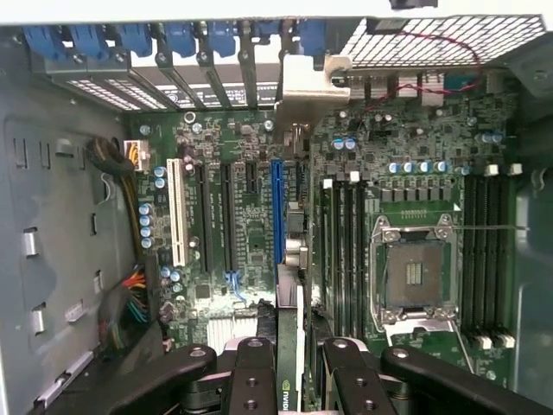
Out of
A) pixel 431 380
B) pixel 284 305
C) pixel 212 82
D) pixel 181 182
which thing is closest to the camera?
pixel 431 380

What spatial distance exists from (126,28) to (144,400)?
0.15 m

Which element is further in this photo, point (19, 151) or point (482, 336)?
point (482, 336)

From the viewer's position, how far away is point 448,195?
0.28 metres

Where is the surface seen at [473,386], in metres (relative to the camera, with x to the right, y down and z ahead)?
(0.049, 0.043, 0.083)

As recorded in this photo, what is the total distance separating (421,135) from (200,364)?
0.849ft

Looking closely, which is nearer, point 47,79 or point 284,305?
point 284,305

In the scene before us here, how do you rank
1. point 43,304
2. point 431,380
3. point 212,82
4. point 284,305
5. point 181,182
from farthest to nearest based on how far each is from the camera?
point 181,182 → point 212,82 → point 43,304 → point 284,305 → point 431,380

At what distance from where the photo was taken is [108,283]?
23.9cm

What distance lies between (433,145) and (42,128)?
0.906ft

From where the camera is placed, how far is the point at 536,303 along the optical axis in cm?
27.7

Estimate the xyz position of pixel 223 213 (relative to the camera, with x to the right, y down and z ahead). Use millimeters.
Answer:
(-43, 2, 283)

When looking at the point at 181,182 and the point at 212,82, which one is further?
the point at 181,182

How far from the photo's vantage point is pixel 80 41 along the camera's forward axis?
15.1cm

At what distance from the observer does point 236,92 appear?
0.22m

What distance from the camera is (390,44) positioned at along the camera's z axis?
196 millimetres

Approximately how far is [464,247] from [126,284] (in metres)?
0.28

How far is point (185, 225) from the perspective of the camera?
278mm

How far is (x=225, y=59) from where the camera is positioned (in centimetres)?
16.9

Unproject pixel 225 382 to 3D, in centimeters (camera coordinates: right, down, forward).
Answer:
(-1.4, 4.8, 9.5)

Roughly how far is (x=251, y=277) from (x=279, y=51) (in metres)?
0.18

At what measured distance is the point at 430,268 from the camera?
293 millimetres

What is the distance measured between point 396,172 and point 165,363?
0.781 ft
